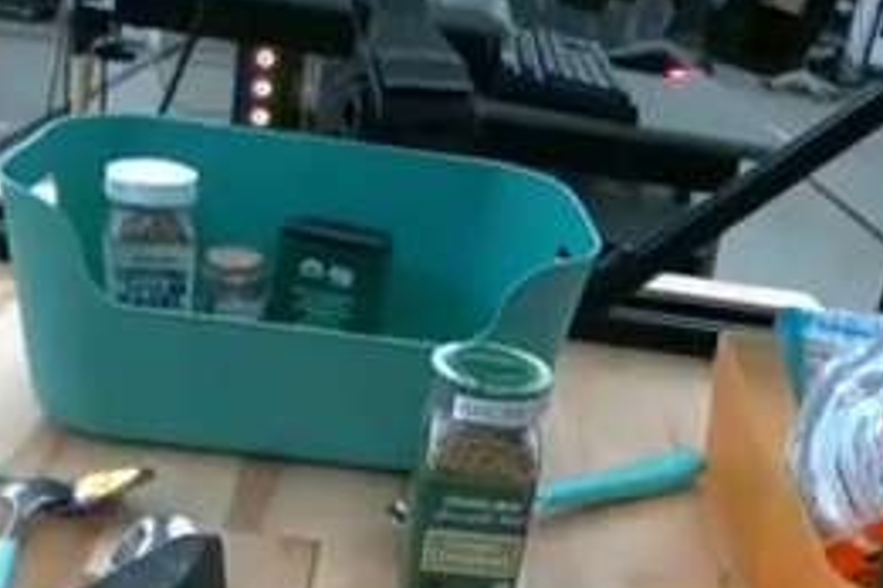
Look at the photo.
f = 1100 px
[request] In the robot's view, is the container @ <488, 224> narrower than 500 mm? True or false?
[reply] True
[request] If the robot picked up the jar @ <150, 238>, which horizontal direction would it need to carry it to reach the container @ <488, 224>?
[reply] right
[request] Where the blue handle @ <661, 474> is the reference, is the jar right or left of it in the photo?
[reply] left
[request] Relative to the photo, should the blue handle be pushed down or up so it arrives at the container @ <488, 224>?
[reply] up
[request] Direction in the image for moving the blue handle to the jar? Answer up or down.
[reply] up
